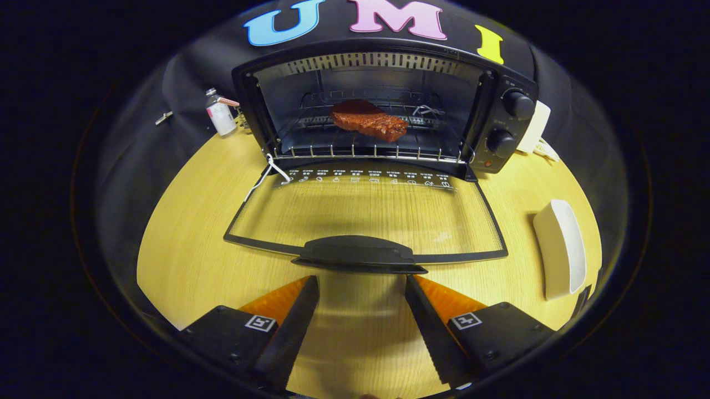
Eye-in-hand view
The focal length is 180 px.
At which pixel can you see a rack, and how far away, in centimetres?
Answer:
366,149, 19.0 centimeters
